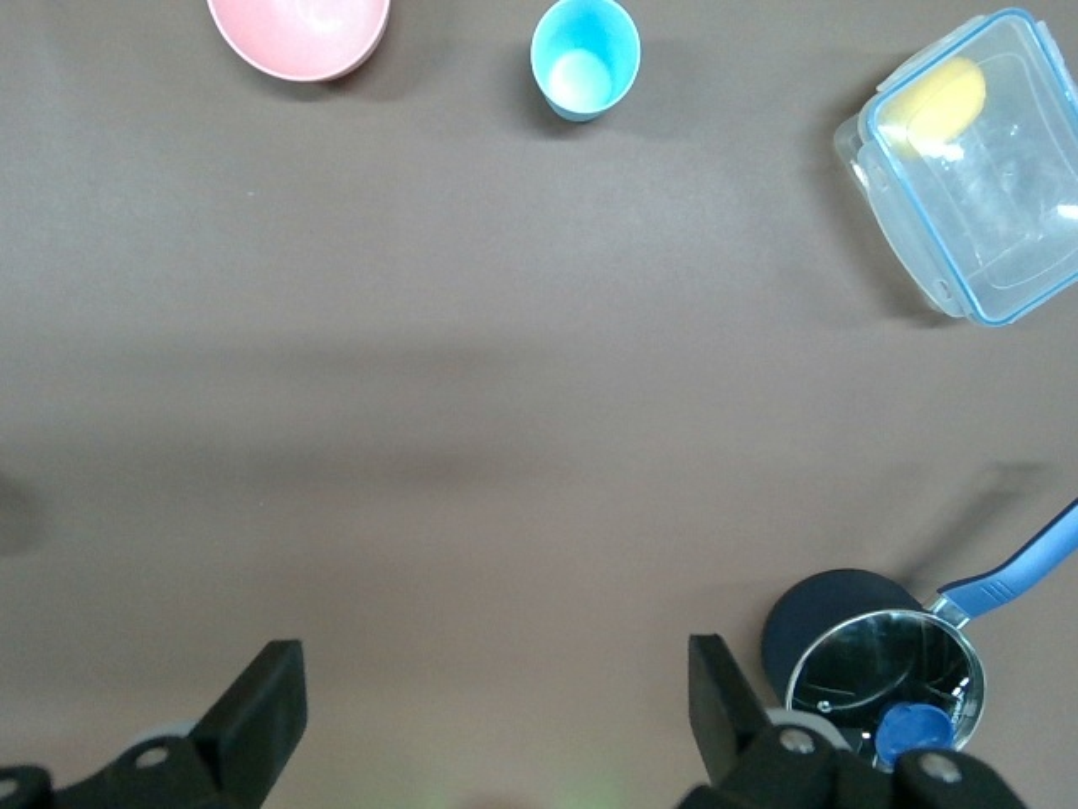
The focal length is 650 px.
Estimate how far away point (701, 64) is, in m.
0.526
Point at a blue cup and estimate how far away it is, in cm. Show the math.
Location: (585, 42)
Endpoints: (531, 61), (639, 61)
Apparent size = 639 - 531 = 108 px
True size: about 8.1 cm
Distance = focal length * true size / apparent size = 650 * 8.1 / 108 = 48.8 cm
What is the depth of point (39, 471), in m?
0.600
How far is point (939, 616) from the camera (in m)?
0.569
